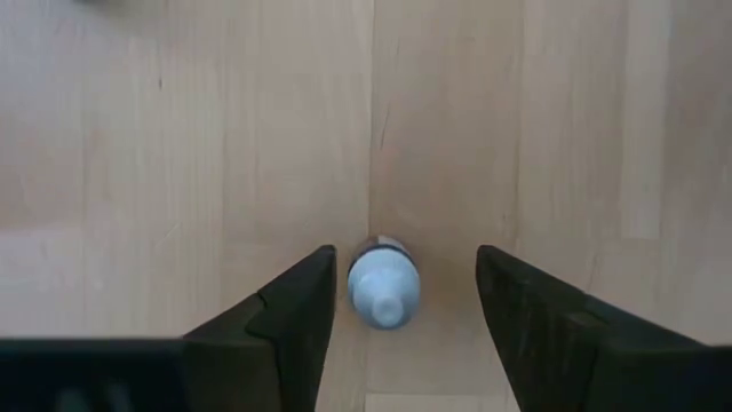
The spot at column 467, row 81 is 0.0 cm above the tabletop.
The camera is 11.8 cm above the tabletop.
